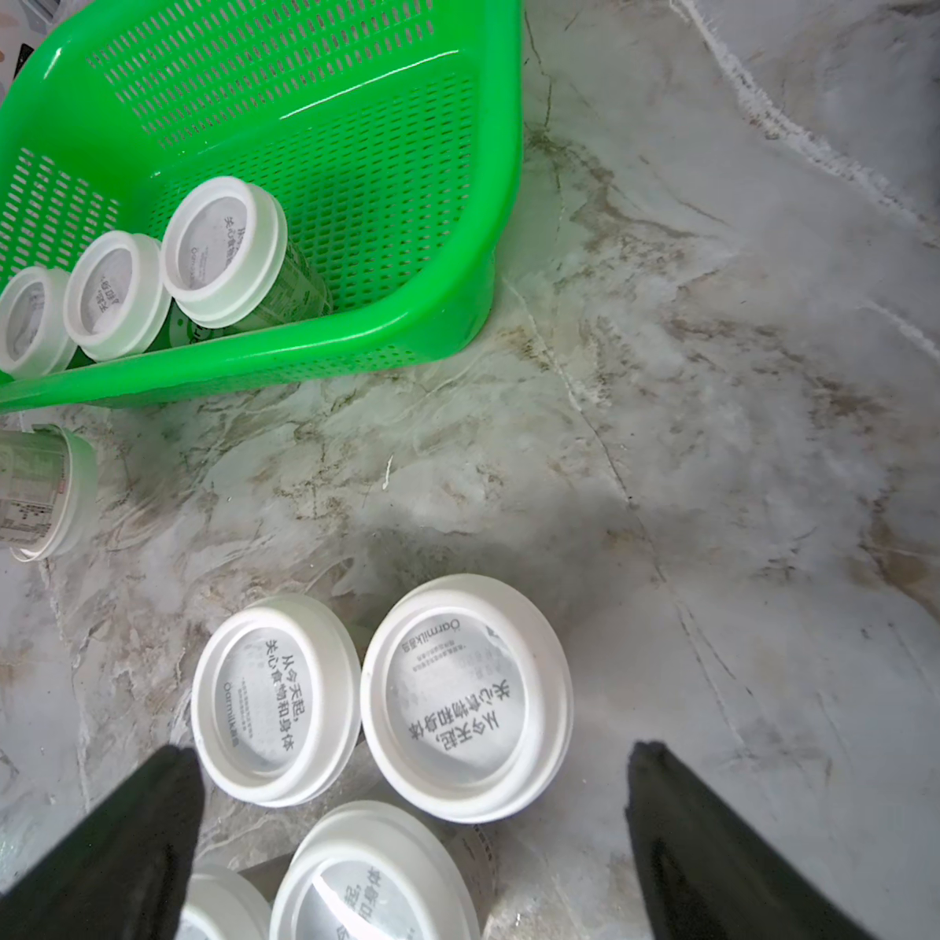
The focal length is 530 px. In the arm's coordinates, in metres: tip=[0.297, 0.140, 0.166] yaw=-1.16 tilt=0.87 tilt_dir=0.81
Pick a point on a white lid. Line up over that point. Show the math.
White lid: pixel (463, 670)
Going straight down, the gripper lands at: (521, 725)
Gap right in the picture ~ -0.021 m
Gap up in the picture ~ 0.015 m
Picture right, in the arm's axes = (cos(yaw), sin(yaw)) = (cos(-1.16), sin(-1.16)) = (0.399, -0.917)
Picture up, in the arm's axes = (-sin(yaw), cos(yaw)) = (0.917, 0.399)
Move = gap right * picture right + gap up * picture up = -0.021 * (0.399, -0.917) + 0.015 * (0.917, 0.399) = (0.005, 0.025) m
Target = tip + move = (0.297, 0.140) + (0.005, 0.025) = (0.302, 0.165) m
Distance to move = sqrt(0.005**2 + 0.025**2) = 0.025 m
Lined up before the move (within 0.02 m)? 0.025 >= 0.02, so no
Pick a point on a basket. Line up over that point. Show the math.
Basket: pixel (354, 103)
Going straight down, the gripper lands at: (521, 725)
Gap right in the picture ~ -0.110 m
Gap up in the picture ~ 0.352 m
Picture right, in the arm's axes = (cos(yaw), sin(yaw)) = (cos(-1.16), sin(-1.16)) = (0.399, -0.917)
Picture up, in the arm's axes = (-sin(yaw), cos(yaw)) = (0.917, 0.399)
Move = gap right * picture right + gap up * picture up = -0.110 * (0.399, -0.917) + 0.352 * (0.917, 0.399) = (0.279, 0.241) m
Target = tip + move = (0.297, 0.140) + (0.279, 0.241) = (0.576, 0.381) m
Distance to move = sqrt(0.279**2 + 0.241**2) = 0.369 m
Lined up before the move (within 0.02 m)? 0.369 >= 0.02, so no
